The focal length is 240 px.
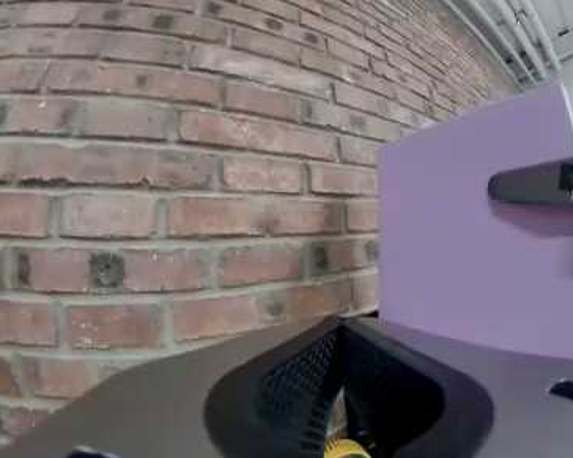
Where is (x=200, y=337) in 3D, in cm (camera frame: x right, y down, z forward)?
(-10.1, 12.4, 27.0)

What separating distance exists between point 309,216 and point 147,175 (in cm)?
21.3

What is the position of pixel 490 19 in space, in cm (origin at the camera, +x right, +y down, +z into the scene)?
(128.2, -140.8, 83.2)

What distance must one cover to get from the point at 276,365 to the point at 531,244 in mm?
212

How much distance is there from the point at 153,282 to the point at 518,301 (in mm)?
360

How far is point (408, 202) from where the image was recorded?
25.1cm

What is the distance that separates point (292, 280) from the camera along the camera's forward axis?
319mm

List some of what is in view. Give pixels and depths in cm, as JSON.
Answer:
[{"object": "file holder", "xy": [303, 383], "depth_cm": 8.4}, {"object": "folder", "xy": [484, 252], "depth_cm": 17.3}]

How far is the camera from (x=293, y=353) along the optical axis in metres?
0.081

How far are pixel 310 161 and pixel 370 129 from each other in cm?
16.2

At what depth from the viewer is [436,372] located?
0.058 meters

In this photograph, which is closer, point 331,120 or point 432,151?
point 432,151

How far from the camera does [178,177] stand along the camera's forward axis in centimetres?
28.1

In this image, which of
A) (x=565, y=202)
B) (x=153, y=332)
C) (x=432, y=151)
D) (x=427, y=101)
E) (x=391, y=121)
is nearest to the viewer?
(x=565, y=202)

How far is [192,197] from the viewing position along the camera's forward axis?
285mm

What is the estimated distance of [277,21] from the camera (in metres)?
0.358

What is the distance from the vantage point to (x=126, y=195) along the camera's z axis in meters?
0.258

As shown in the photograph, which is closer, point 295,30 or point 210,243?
point 210,243
